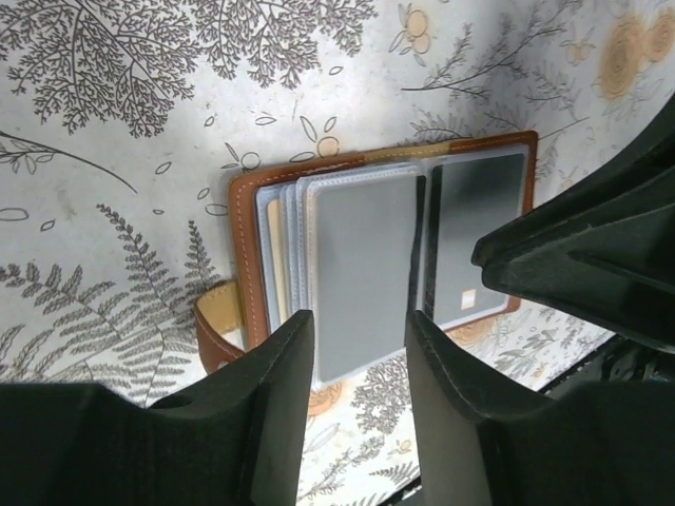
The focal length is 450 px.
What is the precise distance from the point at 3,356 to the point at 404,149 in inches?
6.34

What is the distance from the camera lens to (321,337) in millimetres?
193

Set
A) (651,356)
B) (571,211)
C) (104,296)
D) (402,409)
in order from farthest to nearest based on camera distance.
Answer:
(651,356), (402,409), (571,211), (104,296)

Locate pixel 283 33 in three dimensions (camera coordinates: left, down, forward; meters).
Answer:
(0.018, -0.074, 0.155)

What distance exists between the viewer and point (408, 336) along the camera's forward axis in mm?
138

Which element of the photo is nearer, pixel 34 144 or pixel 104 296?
pixel 34 144

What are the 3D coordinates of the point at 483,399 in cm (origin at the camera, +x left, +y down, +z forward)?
(-2.4, 2.4, 7.2)

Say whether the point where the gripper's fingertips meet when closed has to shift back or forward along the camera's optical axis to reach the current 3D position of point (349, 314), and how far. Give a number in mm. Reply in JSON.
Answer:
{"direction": "forward", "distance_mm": 48}

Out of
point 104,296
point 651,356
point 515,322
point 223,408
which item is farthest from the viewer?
point 651,356

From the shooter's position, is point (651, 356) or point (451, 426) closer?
point (451, 426)

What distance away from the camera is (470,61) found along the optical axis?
19.8cm

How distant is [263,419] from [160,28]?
4.71 inches

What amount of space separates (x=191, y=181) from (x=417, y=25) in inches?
4.20

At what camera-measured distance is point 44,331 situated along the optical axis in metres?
0.15

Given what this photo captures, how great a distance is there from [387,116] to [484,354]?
17.4cm

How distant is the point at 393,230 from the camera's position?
19.4 centimetres

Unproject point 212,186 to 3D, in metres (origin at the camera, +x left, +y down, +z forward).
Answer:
(0.043, -0.023, 0.161)

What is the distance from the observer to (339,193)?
17.5 centimetres

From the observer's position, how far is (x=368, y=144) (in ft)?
0.61

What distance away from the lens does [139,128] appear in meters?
0.14

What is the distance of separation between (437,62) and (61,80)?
0.446 ft

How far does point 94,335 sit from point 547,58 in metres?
0.23

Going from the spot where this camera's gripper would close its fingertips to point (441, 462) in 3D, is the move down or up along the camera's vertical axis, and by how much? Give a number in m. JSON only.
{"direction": "down", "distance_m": 0.017}

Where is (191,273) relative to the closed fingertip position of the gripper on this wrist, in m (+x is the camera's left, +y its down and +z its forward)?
(0.061, -0.013, 0.020)

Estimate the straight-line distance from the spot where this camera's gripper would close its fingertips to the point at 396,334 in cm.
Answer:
7.4

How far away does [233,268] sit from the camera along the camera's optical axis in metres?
0.18

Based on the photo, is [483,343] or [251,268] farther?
[483,343]
